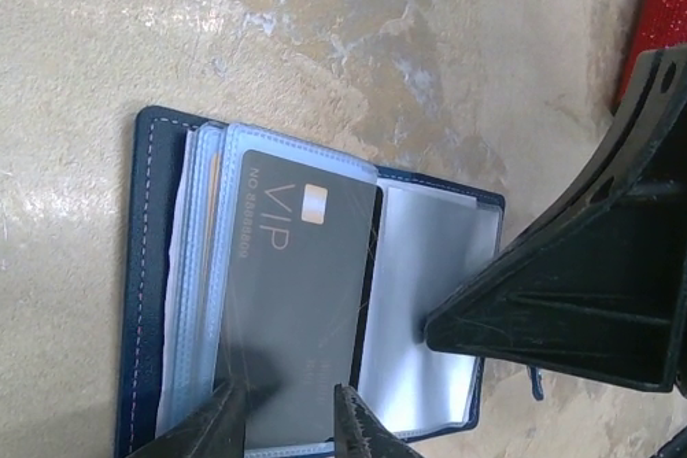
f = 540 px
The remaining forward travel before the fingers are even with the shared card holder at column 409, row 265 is 6.3 centimeters.
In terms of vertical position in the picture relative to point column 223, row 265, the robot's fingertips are further down.
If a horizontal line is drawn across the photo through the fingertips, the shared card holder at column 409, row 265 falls above it.
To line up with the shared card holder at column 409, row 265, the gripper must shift right.
